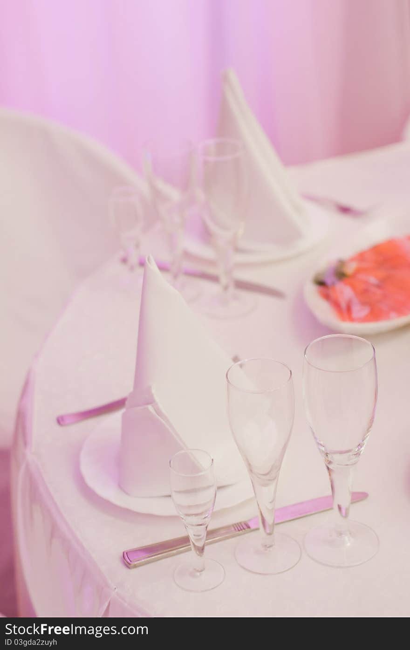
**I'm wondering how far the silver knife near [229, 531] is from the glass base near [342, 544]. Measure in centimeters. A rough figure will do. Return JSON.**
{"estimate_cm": 9}

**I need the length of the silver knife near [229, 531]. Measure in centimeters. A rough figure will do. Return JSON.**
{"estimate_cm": 21}

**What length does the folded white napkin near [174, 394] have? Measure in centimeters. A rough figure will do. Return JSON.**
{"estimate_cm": 20}

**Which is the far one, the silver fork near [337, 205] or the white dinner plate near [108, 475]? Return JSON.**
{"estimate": "silver fork"}

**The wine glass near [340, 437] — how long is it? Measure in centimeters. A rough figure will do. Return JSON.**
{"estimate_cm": 18}

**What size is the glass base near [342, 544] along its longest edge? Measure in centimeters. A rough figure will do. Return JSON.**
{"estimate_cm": 6}

